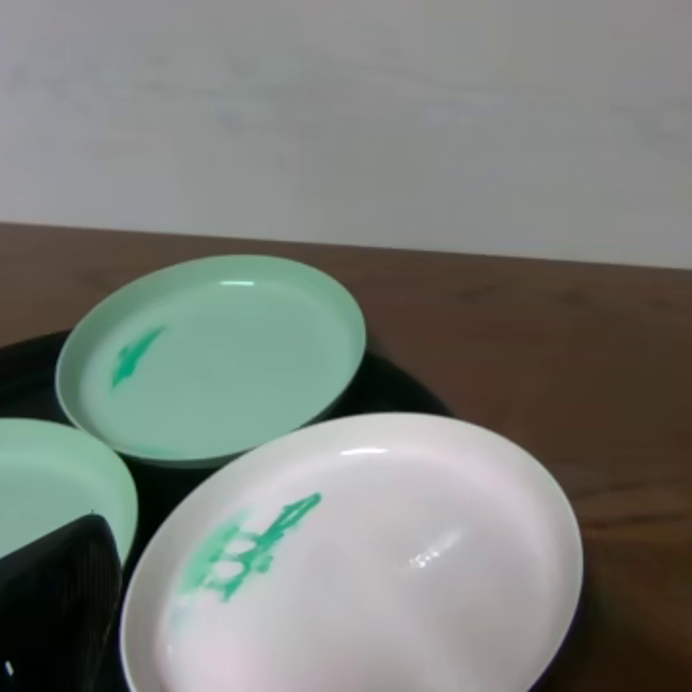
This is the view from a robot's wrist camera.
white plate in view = Yes.
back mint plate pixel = (216,358)
